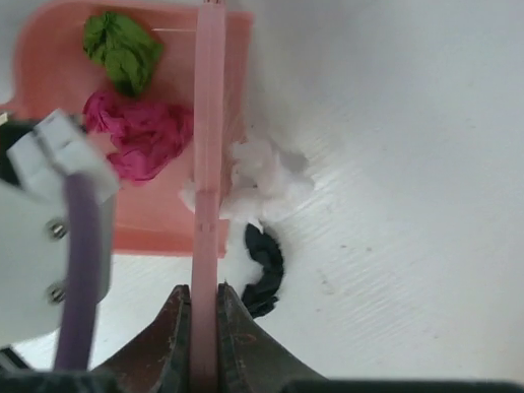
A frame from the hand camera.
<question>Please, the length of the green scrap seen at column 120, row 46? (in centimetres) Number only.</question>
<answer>4.5</answer>
